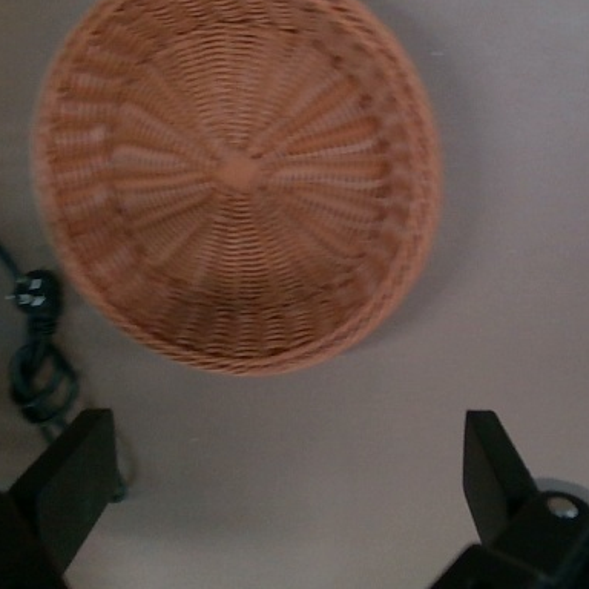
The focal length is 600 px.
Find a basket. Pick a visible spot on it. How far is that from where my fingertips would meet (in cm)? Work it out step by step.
Where the fingertips would meet: pixel (294, 419), depth ~ 16.3 cm
Basket: pixel (236, 155), depth ~ 44.9 cm
Forward = object depth - fingertip depth = 44.9 - 16.3 = 28.6 cm
Right of the fingertips ~ -6.5 cm
Down from the fingertips ~ -10.8 cm
Distance = sqrt(forward**2 + right**2 + down**2) = sqrt(28.6**2 + (-6.5)**2 + (-10.8)**2) = 31.3 cm
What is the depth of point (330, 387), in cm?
49.9
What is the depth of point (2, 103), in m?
0.484
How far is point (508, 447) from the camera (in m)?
0.127
